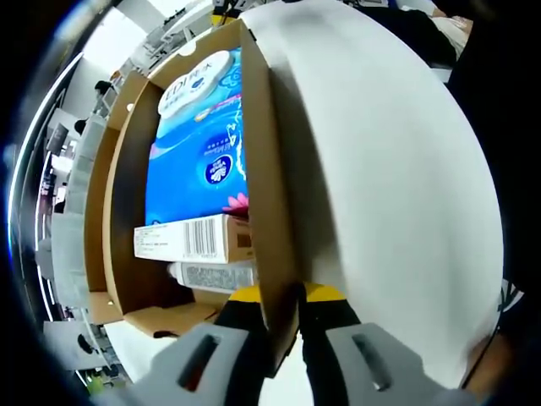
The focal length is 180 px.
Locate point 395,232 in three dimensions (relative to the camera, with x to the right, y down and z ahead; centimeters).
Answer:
(9.6, 2.2, 12.6)

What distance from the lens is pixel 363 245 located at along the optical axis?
0.133m

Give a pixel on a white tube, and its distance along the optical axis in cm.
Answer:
(211, 275), 13.4 cm

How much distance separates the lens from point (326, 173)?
0.152 m

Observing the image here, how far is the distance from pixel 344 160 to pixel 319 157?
0.023m

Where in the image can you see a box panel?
(270,203)

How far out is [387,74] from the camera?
148mm

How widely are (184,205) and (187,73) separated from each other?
189 mm

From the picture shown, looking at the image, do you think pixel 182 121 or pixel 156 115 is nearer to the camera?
pixel 182 121

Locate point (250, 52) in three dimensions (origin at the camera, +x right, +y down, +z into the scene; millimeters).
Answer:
(-27, -136, 114)

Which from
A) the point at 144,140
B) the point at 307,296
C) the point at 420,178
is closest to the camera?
the point at 307,296

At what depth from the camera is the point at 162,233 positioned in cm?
11.5

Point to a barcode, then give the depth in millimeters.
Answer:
(190, 239), 104 millimeters

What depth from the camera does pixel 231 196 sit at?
10.8 centimetres

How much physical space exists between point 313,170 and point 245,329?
0.439 feet

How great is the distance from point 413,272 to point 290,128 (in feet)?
0.595

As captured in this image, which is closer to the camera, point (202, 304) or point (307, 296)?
point (307, 296)

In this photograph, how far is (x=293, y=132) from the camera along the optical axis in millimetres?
169

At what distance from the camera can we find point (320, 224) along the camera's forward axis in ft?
0.480

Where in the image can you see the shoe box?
(114, 211)

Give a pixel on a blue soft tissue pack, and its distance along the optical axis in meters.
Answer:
(194, 161), 0.120 meters

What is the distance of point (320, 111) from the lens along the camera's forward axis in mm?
164
